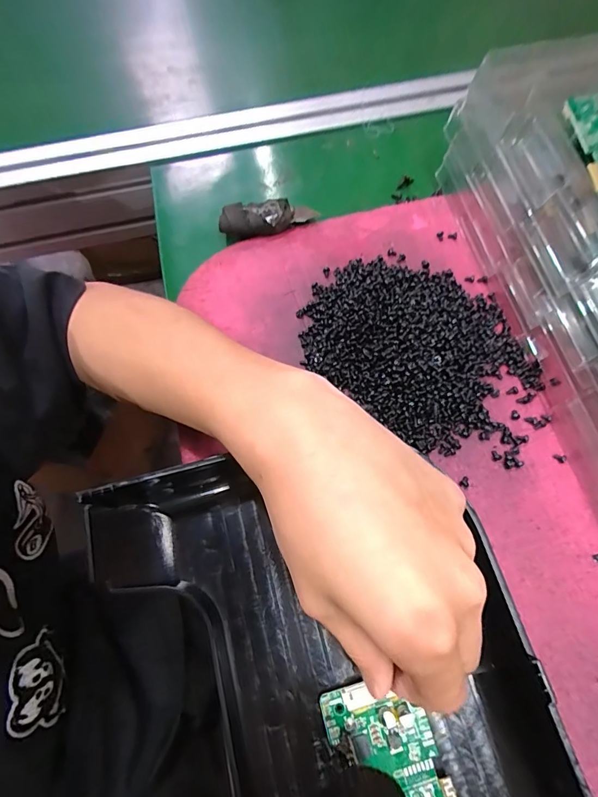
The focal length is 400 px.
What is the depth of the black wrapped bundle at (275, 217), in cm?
29.2
